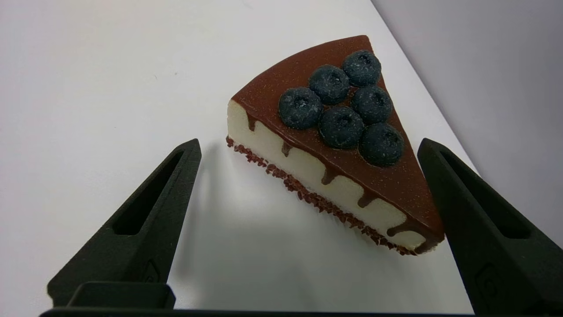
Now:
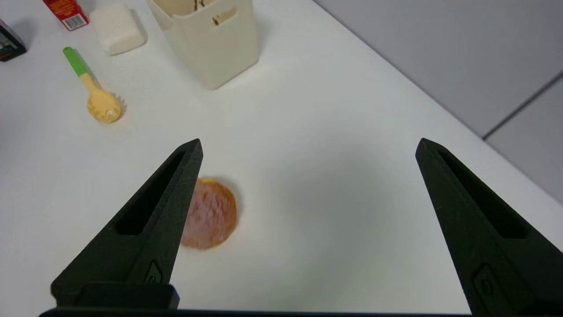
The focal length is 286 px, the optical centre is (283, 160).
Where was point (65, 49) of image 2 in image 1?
out of view
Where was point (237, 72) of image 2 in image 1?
out of view
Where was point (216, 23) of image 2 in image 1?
out of view
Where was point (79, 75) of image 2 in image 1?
out of view
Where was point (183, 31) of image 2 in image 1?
out of view
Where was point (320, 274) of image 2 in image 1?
out of view
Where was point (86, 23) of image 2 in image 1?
out of view
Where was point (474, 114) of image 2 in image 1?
[534, 183]
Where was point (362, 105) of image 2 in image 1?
hidden
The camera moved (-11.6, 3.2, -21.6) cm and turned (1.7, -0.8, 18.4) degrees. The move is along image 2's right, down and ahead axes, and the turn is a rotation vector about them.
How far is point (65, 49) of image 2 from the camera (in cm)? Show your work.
In image 1: out of view, so can't triangulate
Depth ~ 43.0 cm
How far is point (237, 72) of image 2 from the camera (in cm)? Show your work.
In image 1: out of view, so can't triangulate
Depth ~ 41.1 cm
